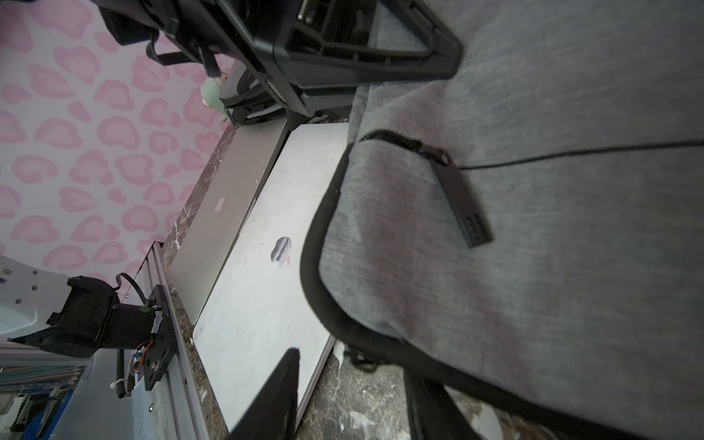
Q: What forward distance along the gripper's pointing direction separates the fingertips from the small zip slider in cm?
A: About 1.3 centimetres
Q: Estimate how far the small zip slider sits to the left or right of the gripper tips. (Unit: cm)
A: 4.2 centimetres to the right
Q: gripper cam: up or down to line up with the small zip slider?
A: Up
